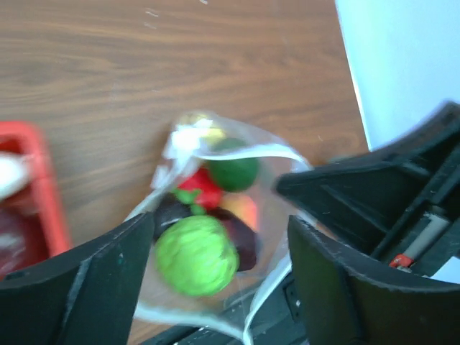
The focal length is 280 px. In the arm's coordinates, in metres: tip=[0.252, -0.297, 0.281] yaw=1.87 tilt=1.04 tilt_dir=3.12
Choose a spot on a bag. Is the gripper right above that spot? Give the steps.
Bag: pixel (182, 292)
Spot straight below the gripper: (130, 212)
Gap right in the picture ≈ 0.019 m
Gap up in the picture ≈ -0.067 m
Picture right, in the arm's axes = (cos(yaw), sin(yaw)) = (cos(1.87), sin(1.87)) = (-0.295, 0.956)
Picture up, in the arm's axes = (-sin(yaw), cos(yaw)) = (-0.956, -0.295)
Move = gap right × picture right + gap up × picture up = 0.019 × (-0.295, 0.956) + (-0.067) × (-0.956, -0.295) = (0.058, 0.038) m
Target = tip + move = (0.252, -0.297) + (0.058, 0.038) = (0.310, -0.259) m
Distance to move = √(0.058² + 0.038²) = 0.069 m
Lined up (within 0.02 m)? 0.069 ≥ 0.02, so no
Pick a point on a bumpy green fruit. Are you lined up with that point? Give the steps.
Bumpy green fruit: pixel (197, 256)
Spot straight below the gripper: (130, 212)
Gap right in the picture ≈ 0.025 m
Gap up in the picture ≈ -0.034 m
Picture right, in the arm's axes = (cos(yaw), sin(yaw)) = (cos(1.87), sin(1.87)) = (-0.295, 0.956)
Picture up, in the arm's axes = (-sin(yaw), cos(yaw)) = (-0.956, -0.295)
Move = gap right × picture right + gap up × picture up = 0.025 × (-0.295, 0.956) + (-0.034) × (-0.956, -0.295) = (0.025, 0.034) m
Target = tip + move = (0.252, -0.297) + (0.025, 0.034) = (0.277, -0.263) m
Distance to move = √(0.025² + 0.034²) = 0.042 m
Lined up (within 0.02 m)? 0.042 ≥ 0.02, so no
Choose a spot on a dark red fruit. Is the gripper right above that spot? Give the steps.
Dark red fruit: pixel (241, 235)
Spot straight below the gripper: (130, 212)
Gap right in the picture ≈ 0.098 m
Gap up in the picture ≈ -0.023 m
Picture right, in the arm's axes = (cos(yaw), sin(yaw)) = (cos(1.87), sin(1.87)) = (-0.295, 0.956)
Picture up, in the arm's axes = (-sin(yaw), cos(yaw)) = (-0.956, -0.295)
Move = gap right × picture right + gap up × picture up = 0.098 × (-0.295, 0.956) + (-0.023) × (-0.956, -0.295) = (-0.007, 0.100) m
Target = tip + move = (0.252, -0.297) + (-0.007, 0.100) = (0.245, -0.197) m
Distance to move = √((-0.007)² + 0.100²) = 0.100 m
Lined up (within 0.02 m)? 0.100 ≥ 0.02, so no
